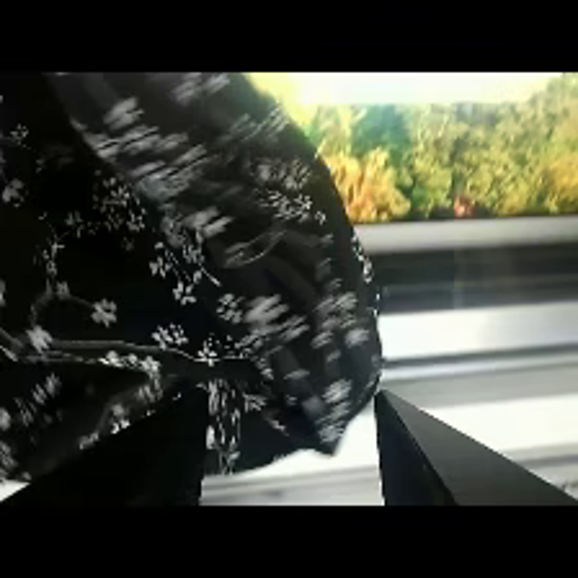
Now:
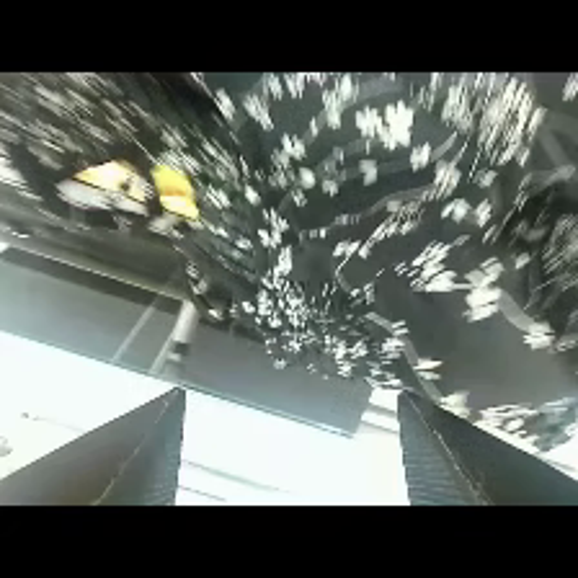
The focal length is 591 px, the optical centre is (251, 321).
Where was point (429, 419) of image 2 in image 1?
on the gripper
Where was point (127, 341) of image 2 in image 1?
out of view
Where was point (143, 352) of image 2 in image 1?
out of view
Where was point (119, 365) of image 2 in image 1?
out of view
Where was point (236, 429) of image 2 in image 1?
out of view
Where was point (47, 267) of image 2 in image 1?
out of view
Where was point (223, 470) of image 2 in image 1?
out of view
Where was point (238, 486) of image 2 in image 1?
out of view
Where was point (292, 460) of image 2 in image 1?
out of view
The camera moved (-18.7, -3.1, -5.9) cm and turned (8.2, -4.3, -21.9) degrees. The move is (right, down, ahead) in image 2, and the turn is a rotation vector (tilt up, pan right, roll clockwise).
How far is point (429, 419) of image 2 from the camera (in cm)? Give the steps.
Match in image 1: it moves with the camera, so can't triangulate
Estimated depth ≈ 13.9 cm
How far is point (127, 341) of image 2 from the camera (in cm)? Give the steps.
Match in image 1: out of view, so can't triangulate
Estimated depth ≈ 29.0 cm
